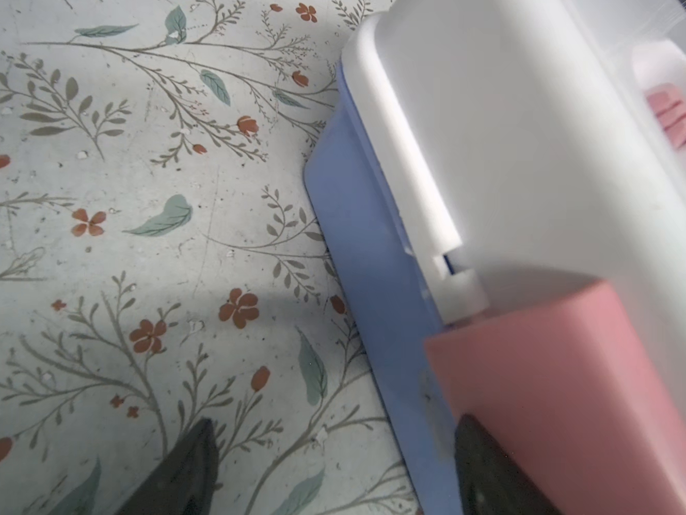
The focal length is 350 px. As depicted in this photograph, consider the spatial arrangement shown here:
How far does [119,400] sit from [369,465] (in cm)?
10.4

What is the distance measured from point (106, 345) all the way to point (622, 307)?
15.7 centimetres

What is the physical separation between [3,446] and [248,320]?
0.084 m

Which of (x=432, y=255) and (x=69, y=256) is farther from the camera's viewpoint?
(x=69, y=256)

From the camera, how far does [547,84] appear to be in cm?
7.9

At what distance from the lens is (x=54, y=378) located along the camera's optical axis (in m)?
0.119

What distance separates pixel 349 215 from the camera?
0.152 metres

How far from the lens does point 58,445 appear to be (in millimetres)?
115

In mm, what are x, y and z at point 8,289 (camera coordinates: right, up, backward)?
(-118, -10, -121)

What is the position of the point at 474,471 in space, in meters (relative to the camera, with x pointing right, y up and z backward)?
(0.031, -0.047, -0.085)

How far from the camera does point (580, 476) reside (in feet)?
0.252

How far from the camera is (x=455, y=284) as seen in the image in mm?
103

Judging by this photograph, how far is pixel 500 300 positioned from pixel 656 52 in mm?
88

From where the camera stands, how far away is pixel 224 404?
0.459 ft

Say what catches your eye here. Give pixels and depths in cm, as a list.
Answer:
- pink latch (563, 385): 7.5 cm

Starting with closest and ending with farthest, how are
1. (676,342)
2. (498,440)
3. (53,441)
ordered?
1. (676,342)
2. (498,440)
3. (53,441)

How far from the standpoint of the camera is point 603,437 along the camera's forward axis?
0.072 meters

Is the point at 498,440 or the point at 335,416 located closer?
the point at 498,440
